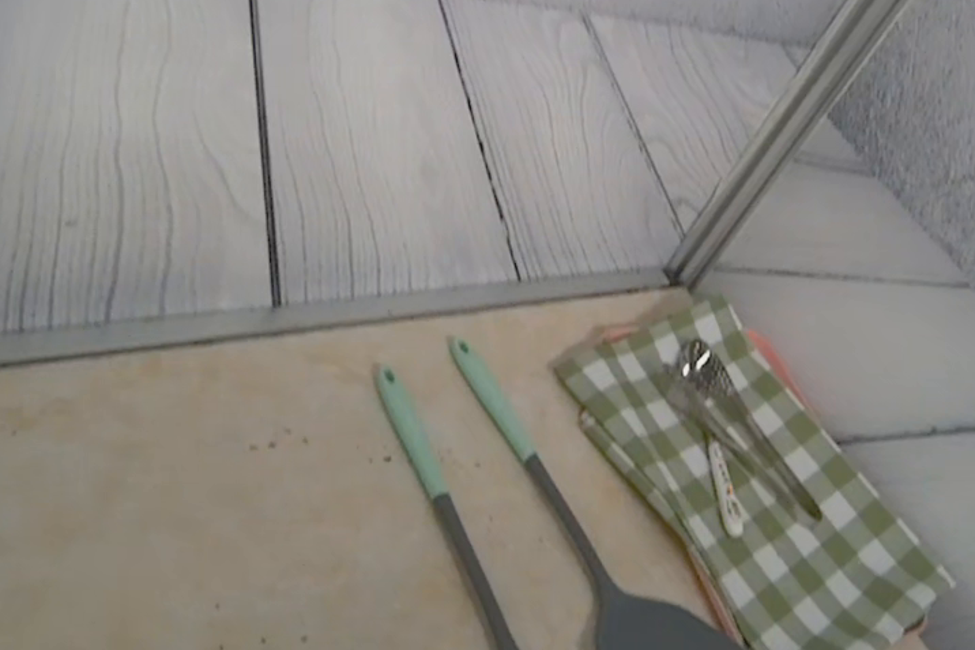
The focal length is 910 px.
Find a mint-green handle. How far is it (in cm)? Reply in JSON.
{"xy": [469, 363], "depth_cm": 71.5}
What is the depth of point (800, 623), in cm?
68.9
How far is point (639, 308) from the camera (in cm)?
87.2
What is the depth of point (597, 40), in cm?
67.5
